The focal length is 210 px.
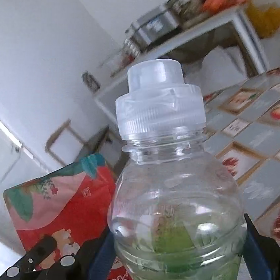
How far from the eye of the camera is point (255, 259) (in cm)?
6.5

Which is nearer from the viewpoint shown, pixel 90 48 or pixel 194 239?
pixel 194 239

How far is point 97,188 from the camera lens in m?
0.220

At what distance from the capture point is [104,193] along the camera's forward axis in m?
0.221

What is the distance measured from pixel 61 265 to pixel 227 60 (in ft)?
5.380

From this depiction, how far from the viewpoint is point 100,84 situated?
149.6 centimetres

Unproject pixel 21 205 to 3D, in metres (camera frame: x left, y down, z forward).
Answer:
(0.145, 0.071, 0.207)

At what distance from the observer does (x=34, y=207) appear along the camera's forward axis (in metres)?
0.210

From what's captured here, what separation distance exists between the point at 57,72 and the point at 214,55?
1522 millimetres

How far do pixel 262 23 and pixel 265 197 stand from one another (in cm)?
171.4

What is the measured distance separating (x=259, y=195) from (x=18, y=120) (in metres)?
1.916

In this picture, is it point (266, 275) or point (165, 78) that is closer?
point (266, 275)

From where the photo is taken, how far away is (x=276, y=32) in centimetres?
126.1

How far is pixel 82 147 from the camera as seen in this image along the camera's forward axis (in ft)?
6.418

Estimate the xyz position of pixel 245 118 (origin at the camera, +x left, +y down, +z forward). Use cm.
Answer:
(-27.5, -6.5, 49.1)

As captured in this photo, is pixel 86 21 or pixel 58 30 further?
pixel 86 21

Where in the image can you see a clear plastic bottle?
(176, 216)

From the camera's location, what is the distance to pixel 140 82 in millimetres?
90
